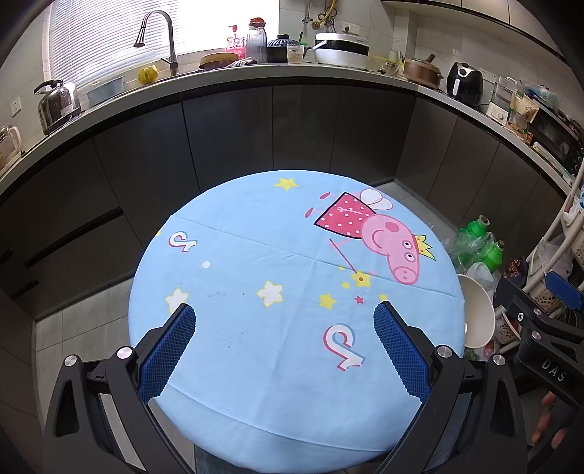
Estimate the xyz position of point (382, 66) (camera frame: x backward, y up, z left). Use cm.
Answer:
(-125.9, 145.4, -77.8)

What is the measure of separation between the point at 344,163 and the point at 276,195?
883mm

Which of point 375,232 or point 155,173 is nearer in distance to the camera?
point 375,232

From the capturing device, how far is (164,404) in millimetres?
190

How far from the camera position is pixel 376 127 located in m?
1.097

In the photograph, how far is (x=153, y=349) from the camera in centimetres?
7.0

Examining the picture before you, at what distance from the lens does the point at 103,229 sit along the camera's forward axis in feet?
2.293

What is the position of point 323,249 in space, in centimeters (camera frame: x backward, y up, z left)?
(-36.3, -0.7, -6.0)

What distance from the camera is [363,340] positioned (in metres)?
0.261

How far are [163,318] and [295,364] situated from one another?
189mm

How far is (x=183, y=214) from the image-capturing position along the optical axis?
414mm

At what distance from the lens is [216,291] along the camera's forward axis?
307mm

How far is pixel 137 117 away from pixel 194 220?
1.643ft

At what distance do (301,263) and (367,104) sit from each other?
1.055 m

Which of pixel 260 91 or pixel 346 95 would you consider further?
pixel 346 95

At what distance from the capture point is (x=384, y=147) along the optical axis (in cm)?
125.3

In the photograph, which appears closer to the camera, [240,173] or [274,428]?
[274,428]

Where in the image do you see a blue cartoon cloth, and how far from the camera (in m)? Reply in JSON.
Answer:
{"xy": [277, 252], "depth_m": 0.358}
